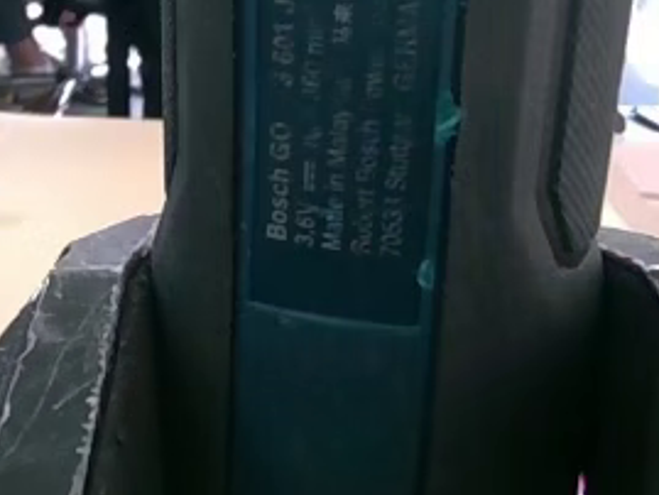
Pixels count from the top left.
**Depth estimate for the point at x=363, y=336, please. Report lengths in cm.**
7.0 cm

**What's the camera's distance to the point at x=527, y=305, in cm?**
7.1 cm

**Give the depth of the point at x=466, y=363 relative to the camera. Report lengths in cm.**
7.1 cm

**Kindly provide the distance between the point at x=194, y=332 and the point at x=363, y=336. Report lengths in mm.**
13 mm

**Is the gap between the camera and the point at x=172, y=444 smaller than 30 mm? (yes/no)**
no

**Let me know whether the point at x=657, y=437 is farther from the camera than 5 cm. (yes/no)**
yes

